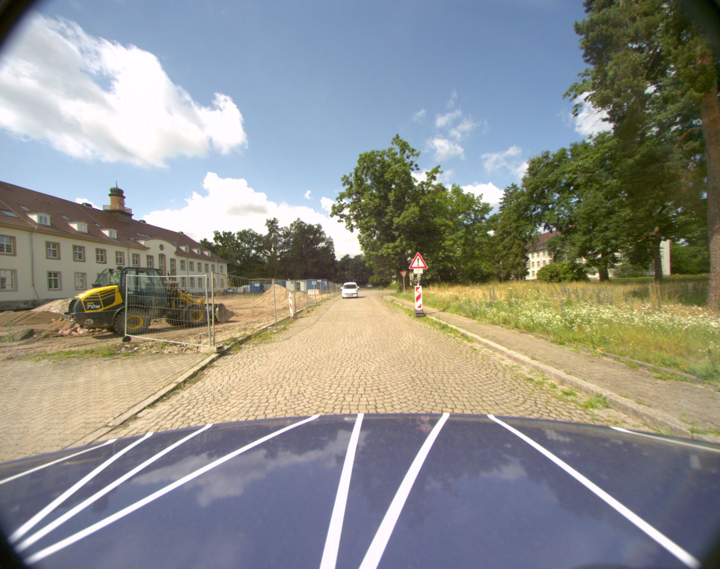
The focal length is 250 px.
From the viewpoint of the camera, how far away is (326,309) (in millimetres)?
17953

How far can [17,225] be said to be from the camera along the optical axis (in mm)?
27971

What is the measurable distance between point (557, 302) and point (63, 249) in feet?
172

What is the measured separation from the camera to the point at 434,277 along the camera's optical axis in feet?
93.3

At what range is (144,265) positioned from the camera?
45.4 metres

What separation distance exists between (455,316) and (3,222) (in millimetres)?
46242

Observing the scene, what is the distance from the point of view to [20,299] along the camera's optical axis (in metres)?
28.6

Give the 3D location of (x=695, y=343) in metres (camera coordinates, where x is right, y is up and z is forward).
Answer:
(5.75, -0.96, 4.35)

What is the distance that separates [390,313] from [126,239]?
5160cm

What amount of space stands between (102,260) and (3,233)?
35.4 ft

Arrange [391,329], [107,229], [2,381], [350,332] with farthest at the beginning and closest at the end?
1. [107,229]
2. [391,329]
3. [350,332]
4. [2,381]

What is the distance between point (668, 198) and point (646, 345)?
36.7ft

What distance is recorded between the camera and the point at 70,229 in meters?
34.8

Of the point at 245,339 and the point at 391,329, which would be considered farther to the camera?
the point at 391,329

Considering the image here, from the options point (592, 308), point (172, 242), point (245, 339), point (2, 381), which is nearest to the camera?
point (2, 381)

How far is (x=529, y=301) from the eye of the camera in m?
12.0

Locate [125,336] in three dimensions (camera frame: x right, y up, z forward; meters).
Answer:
(-8.26, -1.72, 8.86)

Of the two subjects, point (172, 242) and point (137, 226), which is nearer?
point (137, 226)

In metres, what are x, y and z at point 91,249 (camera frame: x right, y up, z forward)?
(-38.96, 5.45, 36.52)

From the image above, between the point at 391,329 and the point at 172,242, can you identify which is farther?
the point at 172,242

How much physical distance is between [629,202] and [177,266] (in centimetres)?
6652

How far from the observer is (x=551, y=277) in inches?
1529

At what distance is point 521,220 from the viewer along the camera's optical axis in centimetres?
5140
